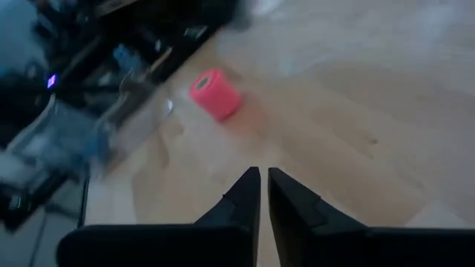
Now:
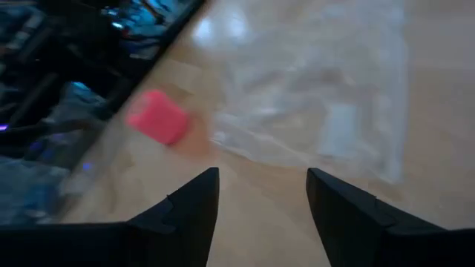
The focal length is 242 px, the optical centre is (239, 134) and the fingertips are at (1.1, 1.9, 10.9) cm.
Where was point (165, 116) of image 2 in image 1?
[225, 95]
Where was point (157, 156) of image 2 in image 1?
[208, 128]
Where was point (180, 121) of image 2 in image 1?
[235, 101]
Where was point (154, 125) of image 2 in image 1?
[215, 102]
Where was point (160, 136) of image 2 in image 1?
[216, 113]
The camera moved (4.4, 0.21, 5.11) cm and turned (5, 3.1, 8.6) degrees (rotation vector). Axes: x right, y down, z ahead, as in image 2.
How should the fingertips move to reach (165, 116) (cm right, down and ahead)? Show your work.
Match in image 1: (225, 95)
Lens distortion: small
Corrected for the turn = (225, 95) rotated by (-5, -3.1, -8.6) degrees = (208, 120)
Shift in x = 208 − 165 = 43 px
Pixels from centre = 208 − 239 = -31 px
Depth = (focal length × move right − pixels from centre × move ahead) / shift = (242 × 4.4 − (-31) × 5.11) / 43 = (1064.8 − (-158.41)) / 43 = 1223.21 / 43 = 28.4 cm
Right of the camera = (x − centre x) × depth / focal length = (165 − 239) × 28.4 / 242 = -8.7 cm
Down from the camera = (y − centre y) × depth / focal length = (116 − 134) × 28.4 / 242 = -2.1 cm
From the fingertips = (right, down, depth) − fingertips = (-8.7, -2.1, 28.4) − (1.1, 1.9, 10.9) = (-9.8, -4.0, 17.5) cm
Between the fingers? no
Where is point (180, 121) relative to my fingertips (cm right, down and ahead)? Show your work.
Match in image 1: (235, 101)
Lens distortion: small
Corrected for the turn = (235, 101) rotated by (-5, -3.1, -8.6) degrees = (219, 124)
Shift in x = 219 − 180 = 39 px
Pixels from centre = 219 − 239 = -20 px
Depth = (focal length × move right − pixels from centre × move ahead) / shift = (242 × 4.4 − (-20) × 5.11) / 39 = (1064.8 − (-102.2)) / 39 = 1167 / 39 = 29.9 cm
Right of the camera = (x − centre x) × depth / focal length = (180 − 239) × 29.9 / 242 = -7.3 cm
Down from the camera = (y − centre y) × depth / focal length = (121 − 134) × 29.9 / 242 = -1.6 cm
From the fingertips = (right, down, depth) − fingertips = (-7.3, -1.6, 29.9) − (1.1, 1.9, 10.9) = (-8.4, -3.5, 19.0) cm
Between the fingers? no
